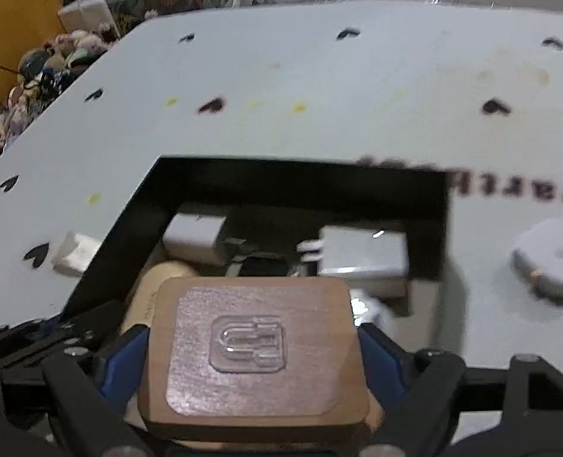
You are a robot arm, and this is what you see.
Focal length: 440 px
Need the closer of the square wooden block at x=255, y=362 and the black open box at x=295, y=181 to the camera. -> square wooden block
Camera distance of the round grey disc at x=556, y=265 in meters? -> 0.237
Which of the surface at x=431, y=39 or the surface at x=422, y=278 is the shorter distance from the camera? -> surface at x=422, y=278
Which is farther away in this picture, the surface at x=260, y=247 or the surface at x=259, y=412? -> surface at x=260, y=247
